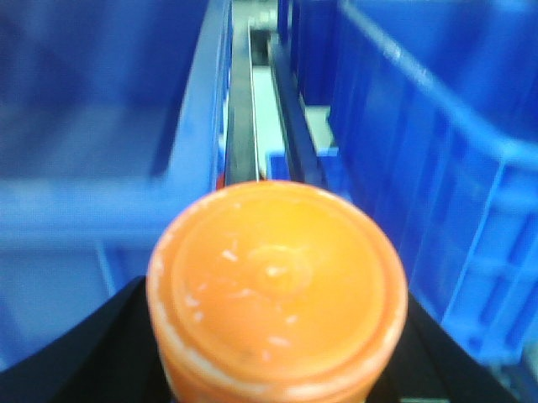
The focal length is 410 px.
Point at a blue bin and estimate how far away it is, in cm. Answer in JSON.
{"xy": [114, 86], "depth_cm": 56.8}
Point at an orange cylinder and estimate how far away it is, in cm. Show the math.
Pixel: (277, 290)
Edges: (147, 292), (406, 292)
Size in pixels = 406 - 147 = 259 px
Physical size: about 4.9 cm
Depth = focal length * physical size / size in pixels = 410 * 4.9 / 259 = 7.8 cm
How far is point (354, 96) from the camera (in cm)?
46.8
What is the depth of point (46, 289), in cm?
17.2
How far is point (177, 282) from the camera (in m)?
0.077
